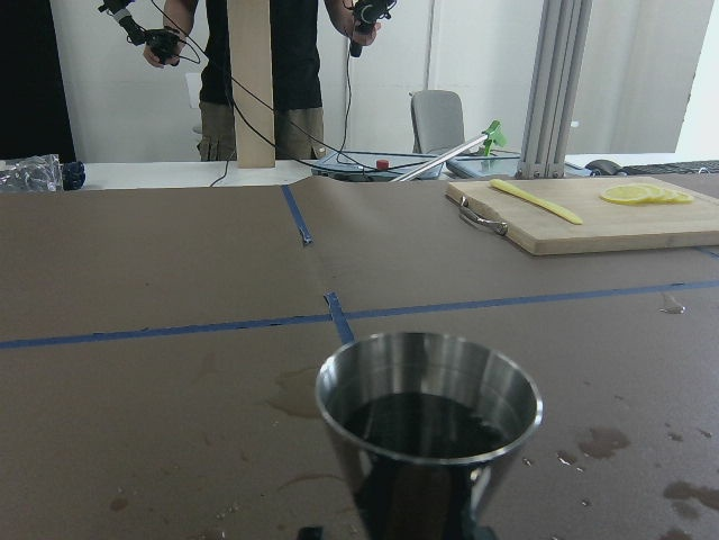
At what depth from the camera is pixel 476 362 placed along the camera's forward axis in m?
0.131

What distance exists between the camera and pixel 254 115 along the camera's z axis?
4.141 feet

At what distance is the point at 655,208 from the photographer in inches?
24.34

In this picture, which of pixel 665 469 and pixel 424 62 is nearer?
pixel 665 469

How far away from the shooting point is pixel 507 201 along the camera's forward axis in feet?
2.073

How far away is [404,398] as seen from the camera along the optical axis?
13.7 centimetres

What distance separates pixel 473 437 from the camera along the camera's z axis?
132 millimetres

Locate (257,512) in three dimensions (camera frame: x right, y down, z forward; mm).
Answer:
(-44, 103, 224)

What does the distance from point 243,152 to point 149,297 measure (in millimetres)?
944

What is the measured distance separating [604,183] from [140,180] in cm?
94.6

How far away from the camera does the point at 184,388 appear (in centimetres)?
30.3

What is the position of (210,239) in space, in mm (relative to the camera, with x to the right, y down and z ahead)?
(-153, -35, 534)

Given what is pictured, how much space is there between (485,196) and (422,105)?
1.555m

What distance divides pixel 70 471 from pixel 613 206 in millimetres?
605

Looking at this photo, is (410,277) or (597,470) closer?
(597,470)

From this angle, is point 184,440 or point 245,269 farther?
point 245,269

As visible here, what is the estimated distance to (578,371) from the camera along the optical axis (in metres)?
0.330

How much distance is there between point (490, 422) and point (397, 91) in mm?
2684

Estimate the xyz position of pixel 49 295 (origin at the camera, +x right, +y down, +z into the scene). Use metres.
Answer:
(-0.242, 0.017, 0.407)

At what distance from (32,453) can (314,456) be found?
13.6 cm

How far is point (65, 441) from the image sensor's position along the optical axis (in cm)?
26.0

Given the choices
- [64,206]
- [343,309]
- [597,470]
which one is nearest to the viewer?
[597,470]

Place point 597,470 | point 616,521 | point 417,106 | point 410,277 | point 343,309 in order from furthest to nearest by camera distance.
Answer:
point 417,106 > point 410,277 > point 343,309 > point 597,470 > point 616,521
